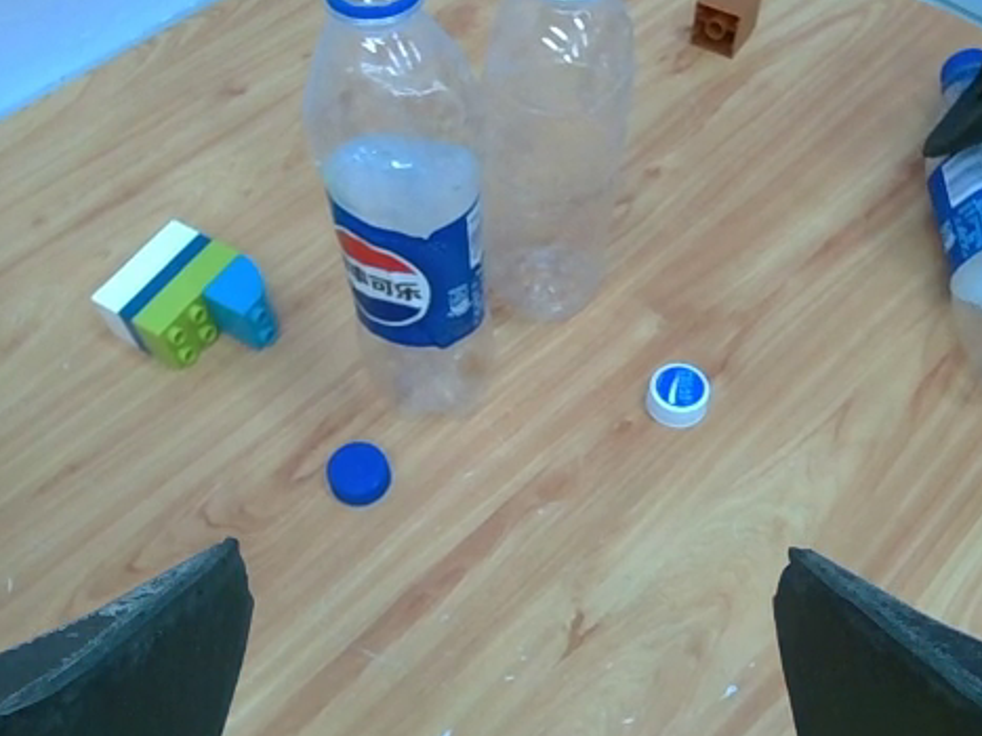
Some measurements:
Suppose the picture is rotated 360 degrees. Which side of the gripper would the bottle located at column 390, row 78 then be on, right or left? left
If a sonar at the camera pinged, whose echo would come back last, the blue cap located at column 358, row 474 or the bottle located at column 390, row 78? the blue cap
